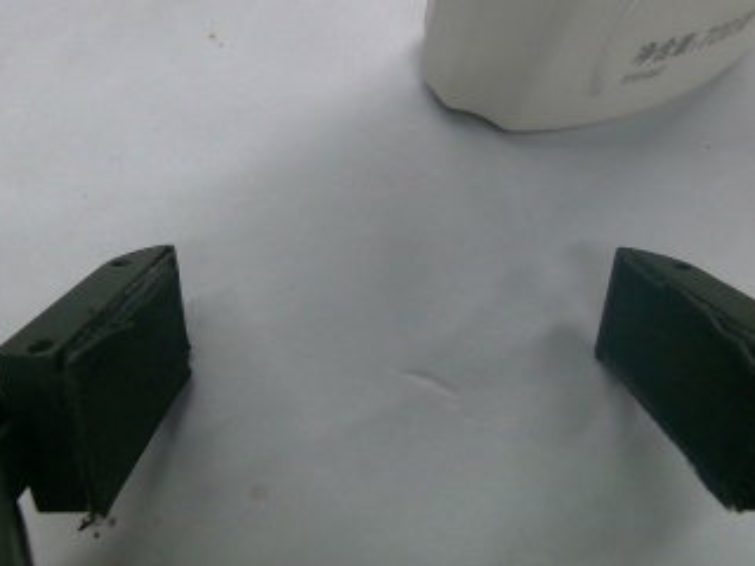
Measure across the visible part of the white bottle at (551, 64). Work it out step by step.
Physical span ≈ 7.7 cm
Endpoints: (423, 64), (730, 64)
Span in pixels = 730 − 423 = 307 px
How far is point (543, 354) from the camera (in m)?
0.104
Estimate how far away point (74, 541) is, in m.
0.088
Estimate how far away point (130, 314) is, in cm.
7.4
